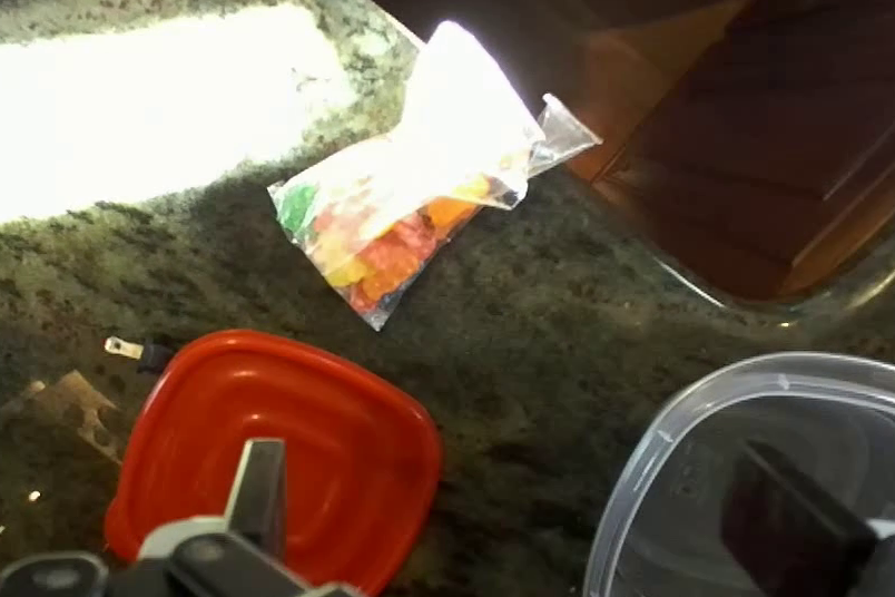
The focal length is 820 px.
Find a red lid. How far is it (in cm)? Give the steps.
Location: (248, 384)
Endpoints: (131, 437), (436, 481)
Apparent size = √((436 − 131)² + (481 − 437)²) = 308 px
Actual size ≈ 15.7 cm
Depth = focal length × actual size / apparent size = 820 × 15.7 / 308 = 41.8 cm
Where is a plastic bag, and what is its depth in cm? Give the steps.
Location: (372, 208)
Endpoints: (321, 273), (513, 89)
Apparent size = √((513 − 321)² + (273 − 89)²) = 266 px
Actual size ≈ 11.7 cm
Depth = focal length × actual size / apparent size = 820 × 11.7 / 266 = 36.1 cm
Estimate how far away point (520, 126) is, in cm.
35.9
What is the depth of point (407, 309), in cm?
40.6
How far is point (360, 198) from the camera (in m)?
0.36
